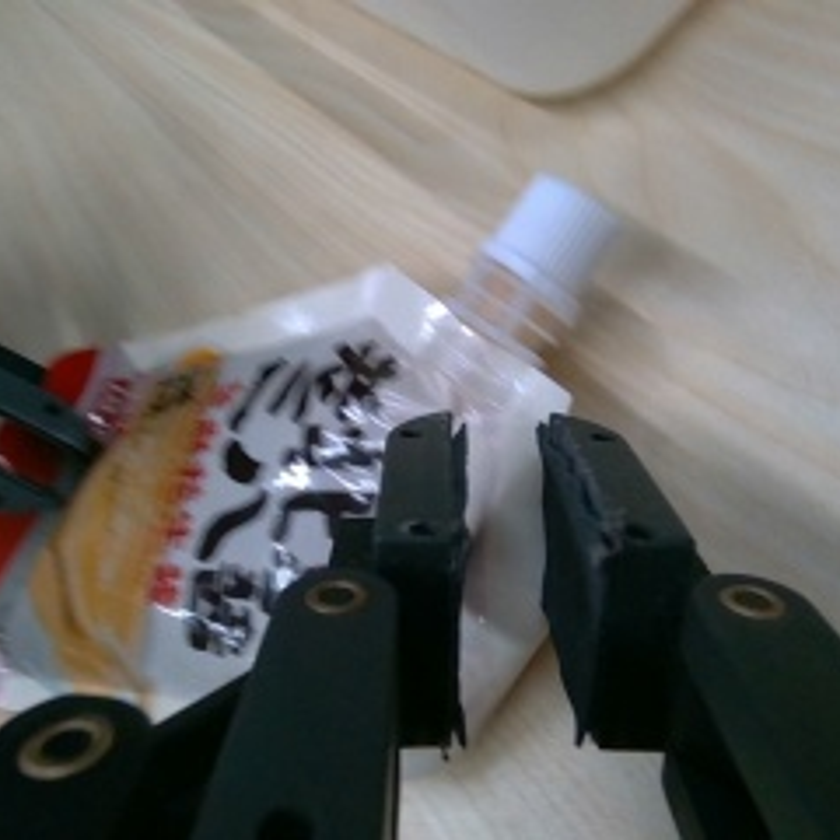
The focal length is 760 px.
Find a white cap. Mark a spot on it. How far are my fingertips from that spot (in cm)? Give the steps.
Where the fingertips would meet: pixel (482, 464), depth: about 11.2 cm
White cap: pixel (561, 229), depth: about 13.0 cm
Forward = object depth - fingertip depth = 13.0 - 11.2 = 1.8 cm
Right of the fingertips: about 1.5 cm
Down from the fingertips: about -3.9 cm
Straight-line distance = sqrt(forward^2 + right^2 + down^2) = sqrt(1.8^2 + 1.5^2 + (-3.9)^2) = 4.5 cm
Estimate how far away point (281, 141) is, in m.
0.21
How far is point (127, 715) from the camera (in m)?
0.06
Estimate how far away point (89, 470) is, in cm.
17.3
